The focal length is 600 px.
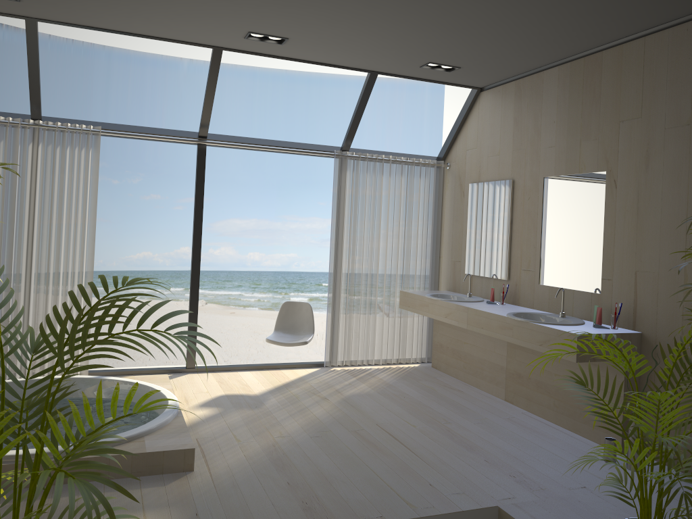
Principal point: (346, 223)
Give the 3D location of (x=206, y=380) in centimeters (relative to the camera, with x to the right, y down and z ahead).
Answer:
(-120, 134, 513)

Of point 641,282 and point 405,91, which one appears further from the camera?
point 405,91

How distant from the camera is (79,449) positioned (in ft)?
5.03

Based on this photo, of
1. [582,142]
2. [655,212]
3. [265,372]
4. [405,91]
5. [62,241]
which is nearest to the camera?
[655,212]

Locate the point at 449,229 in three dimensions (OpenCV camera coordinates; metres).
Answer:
(1.05, 0.06, 6.12)

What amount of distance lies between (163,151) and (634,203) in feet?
42.7

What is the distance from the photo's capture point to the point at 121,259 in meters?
14.7

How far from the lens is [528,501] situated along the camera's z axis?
3.07 meters

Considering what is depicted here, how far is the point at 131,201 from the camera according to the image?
14.8m

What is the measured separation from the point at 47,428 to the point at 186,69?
14.8 metres

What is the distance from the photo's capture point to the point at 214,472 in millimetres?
3230

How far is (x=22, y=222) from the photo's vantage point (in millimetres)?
4746

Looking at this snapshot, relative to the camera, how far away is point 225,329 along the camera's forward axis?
15.6 meters

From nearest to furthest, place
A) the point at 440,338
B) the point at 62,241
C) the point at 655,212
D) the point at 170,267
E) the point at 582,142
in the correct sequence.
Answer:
the point at 655,212
the point at 582,142
the point at 62,241
the point at 440,338
the point at 170,267

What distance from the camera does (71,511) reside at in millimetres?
1354

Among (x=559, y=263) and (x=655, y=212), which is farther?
(x=559, y=263)

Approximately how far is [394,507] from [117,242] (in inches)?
519

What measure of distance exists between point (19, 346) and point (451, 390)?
13.3ft

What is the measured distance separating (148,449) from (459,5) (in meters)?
3.12

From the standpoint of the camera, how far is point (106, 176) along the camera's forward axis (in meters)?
14.6

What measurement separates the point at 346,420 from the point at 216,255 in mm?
11829

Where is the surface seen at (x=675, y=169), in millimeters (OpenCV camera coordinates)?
(2036, -336, 3697)

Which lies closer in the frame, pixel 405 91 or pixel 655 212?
pixel 655 212
